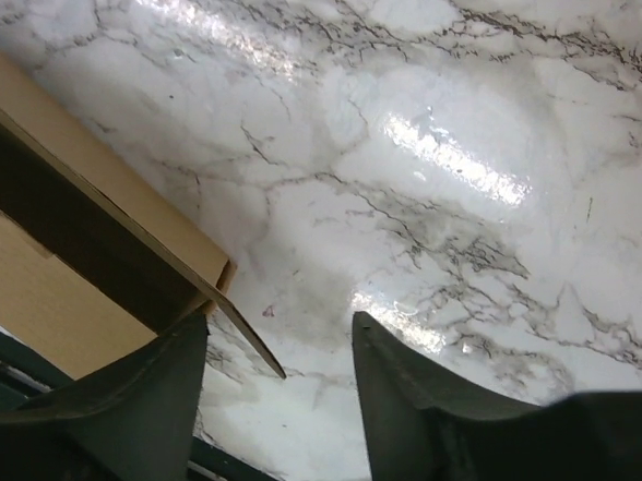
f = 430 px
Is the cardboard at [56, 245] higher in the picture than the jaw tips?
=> yes
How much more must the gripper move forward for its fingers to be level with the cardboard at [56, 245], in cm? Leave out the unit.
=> 3.5
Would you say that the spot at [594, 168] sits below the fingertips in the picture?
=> no
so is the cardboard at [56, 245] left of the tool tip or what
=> yes
